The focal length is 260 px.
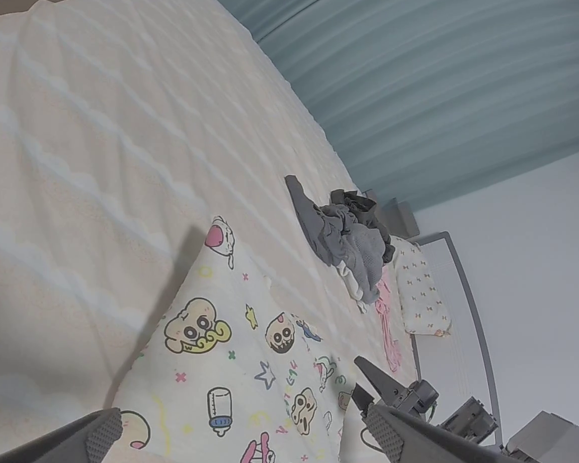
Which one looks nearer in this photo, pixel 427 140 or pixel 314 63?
pixel 314 63

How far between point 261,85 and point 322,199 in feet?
1.182

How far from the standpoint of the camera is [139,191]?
8.63 inches

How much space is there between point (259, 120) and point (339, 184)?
1.857ft

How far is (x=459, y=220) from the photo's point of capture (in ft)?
6.139

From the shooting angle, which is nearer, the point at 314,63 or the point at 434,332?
the point at 314,63

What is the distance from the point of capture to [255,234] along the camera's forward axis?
0.367 metres

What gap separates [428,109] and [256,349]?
1.758 meters

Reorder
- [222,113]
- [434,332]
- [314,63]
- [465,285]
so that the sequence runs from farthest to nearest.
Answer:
1. [465,285]
2. [434,332]
3. [314,63]
4. [222,113]

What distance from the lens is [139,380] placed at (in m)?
0.127

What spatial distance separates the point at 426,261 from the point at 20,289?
2.039 meters

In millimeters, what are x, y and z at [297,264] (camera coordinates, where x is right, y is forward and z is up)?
(13, 442, -55)

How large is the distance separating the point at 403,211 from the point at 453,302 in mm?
814

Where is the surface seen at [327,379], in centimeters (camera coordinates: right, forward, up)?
(5.2, 29.0, -17.8)

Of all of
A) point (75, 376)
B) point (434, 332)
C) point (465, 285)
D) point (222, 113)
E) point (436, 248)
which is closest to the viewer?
point (75, 376)

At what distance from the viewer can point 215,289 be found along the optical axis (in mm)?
193

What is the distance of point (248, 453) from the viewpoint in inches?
6.10

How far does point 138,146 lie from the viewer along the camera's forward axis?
0.239 meters

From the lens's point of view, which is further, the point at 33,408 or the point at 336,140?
the point at 336,140

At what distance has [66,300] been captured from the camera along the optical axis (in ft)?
0.411

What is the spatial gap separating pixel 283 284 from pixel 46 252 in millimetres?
302

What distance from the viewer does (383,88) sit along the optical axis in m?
1.398

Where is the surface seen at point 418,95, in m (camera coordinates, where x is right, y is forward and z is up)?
(0.755, 1.415, 0.798)
